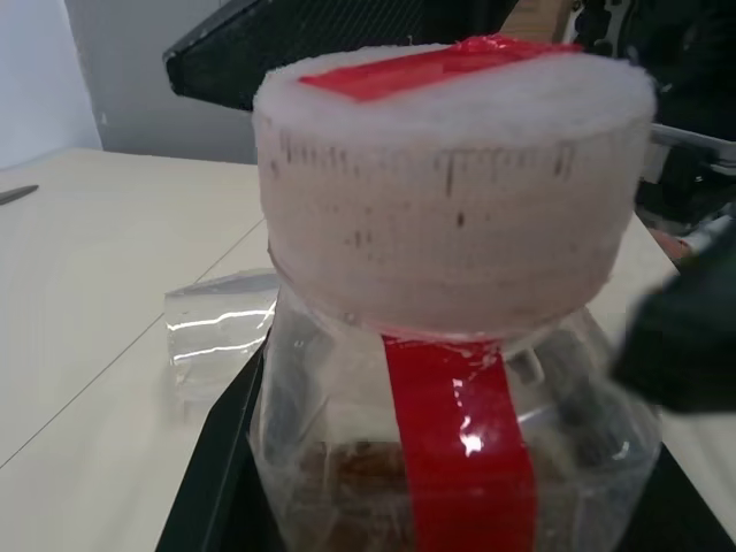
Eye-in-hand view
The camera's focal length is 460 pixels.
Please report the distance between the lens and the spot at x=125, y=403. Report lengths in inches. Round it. 10 inches
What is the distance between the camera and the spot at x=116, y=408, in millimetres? 244 millimetres
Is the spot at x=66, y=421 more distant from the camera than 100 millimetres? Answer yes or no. yes
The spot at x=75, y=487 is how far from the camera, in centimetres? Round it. 20 centimetres
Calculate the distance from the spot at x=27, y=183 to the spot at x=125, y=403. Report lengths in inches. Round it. 18 inches
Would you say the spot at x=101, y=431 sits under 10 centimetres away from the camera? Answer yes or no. no
